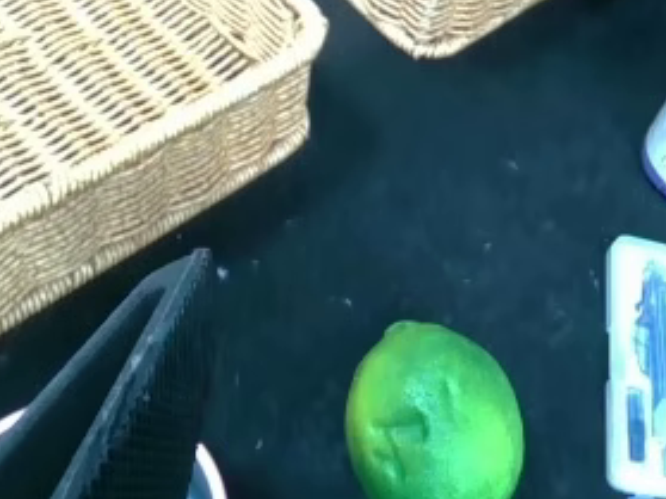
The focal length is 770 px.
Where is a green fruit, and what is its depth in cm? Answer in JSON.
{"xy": [435, 416], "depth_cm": 26.5}
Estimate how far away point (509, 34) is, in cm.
45.1
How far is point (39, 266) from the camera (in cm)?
29.2
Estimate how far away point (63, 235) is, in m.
0.288
